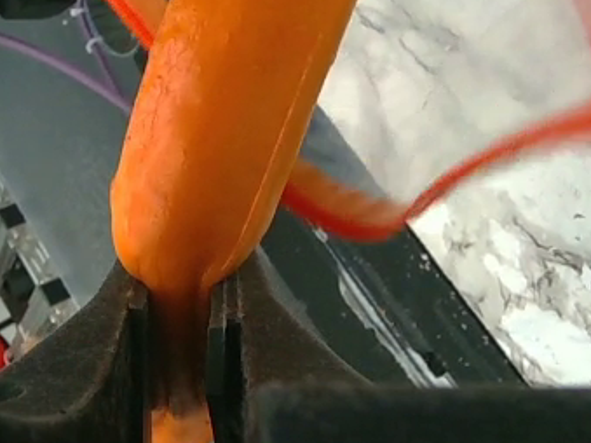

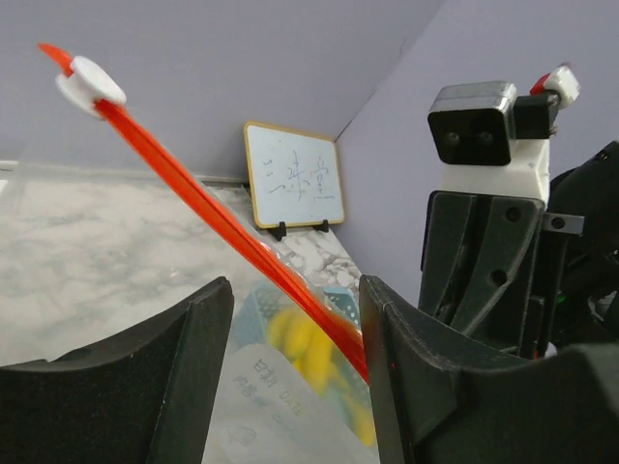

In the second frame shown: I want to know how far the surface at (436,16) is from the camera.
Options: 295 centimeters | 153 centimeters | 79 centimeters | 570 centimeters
79 centimeters
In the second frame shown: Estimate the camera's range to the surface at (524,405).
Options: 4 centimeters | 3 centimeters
4 centimeters
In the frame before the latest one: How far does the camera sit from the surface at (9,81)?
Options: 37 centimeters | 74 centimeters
74 centimeters
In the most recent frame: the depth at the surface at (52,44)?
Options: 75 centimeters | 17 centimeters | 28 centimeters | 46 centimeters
46 centimeters
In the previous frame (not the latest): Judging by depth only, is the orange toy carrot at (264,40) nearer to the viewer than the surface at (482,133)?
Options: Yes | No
Yes
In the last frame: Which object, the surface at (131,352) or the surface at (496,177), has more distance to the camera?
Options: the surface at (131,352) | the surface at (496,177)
the surface at (496,177)
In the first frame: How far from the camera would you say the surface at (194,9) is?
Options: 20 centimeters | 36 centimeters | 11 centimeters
11 centimeters
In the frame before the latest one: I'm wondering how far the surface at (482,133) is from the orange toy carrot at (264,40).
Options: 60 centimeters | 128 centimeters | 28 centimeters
28 centimeters
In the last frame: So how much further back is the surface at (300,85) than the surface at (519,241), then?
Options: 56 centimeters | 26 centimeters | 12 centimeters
56 centimeters
